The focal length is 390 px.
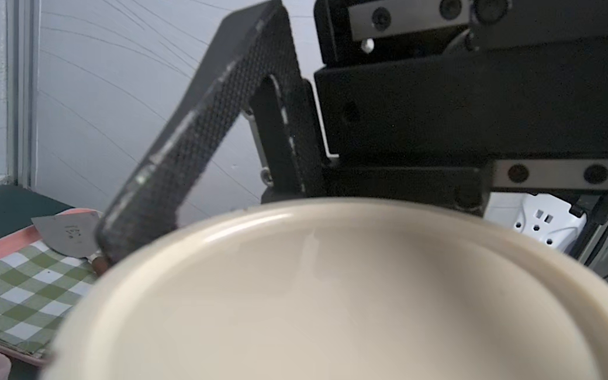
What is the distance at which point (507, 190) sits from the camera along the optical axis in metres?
0.110

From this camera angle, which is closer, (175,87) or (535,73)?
(535,73)

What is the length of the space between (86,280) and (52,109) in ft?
1.217

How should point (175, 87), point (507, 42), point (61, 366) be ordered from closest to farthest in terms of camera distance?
point (61, 366), point (507, 42), point (175, 87)

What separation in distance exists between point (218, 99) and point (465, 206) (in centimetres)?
6.9

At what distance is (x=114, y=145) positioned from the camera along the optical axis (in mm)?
785

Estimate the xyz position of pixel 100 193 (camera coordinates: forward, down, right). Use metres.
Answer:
(0.812, 0.011, -0.389)

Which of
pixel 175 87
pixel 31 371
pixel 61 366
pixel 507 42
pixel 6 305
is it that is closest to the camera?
pixel 61 366

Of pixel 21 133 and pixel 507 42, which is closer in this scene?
pixel 507 42

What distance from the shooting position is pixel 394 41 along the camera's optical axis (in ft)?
0.364

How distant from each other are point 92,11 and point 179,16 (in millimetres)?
152

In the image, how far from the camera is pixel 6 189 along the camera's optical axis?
2.484ft

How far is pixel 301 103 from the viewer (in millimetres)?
113

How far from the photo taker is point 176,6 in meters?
0.709

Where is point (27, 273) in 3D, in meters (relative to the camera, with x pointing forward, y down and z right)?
(0.556, 0.108, -0.363)

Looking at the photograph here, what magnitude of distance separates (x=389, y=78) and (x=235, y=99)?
1.66 inches

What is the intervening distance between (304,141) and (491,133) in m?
0.051

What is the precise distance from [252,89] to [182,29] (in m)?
0.681

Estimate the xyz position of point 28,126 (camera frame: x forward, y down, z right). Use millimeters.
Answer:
(797, -103, -500)

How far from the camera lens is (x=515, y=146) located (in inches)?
3.98

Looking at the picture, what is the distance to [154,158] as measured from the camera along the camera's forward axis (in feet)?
0.280

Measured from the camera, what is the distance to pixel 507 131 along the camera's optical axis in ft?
0.331

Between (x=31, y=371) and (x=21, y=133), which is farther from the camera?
(x=21, y=133)
